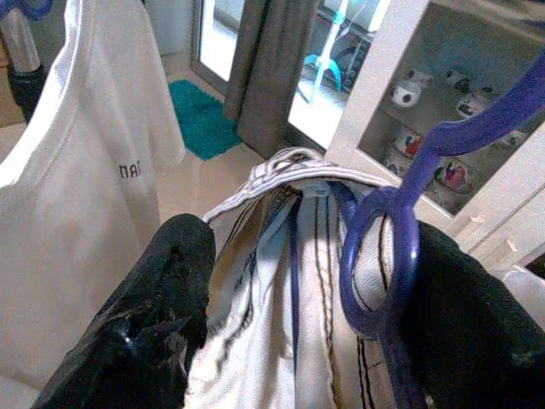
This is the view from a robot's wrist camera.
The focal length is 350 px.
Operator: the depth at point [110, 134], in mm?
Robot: 307 millimetres
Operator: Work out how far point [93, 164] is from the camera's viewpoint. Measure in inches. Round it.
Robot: 12 inches
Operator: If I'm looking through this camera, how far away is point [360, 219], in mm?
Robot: 93 millimetres
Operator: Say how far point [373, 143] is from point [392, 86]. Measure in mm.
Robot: 140 millimetres
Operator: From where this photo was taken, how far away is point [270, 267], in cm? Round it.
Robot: 14 centimetres
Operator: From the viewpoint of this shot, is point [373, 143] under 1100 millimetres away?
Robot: yes
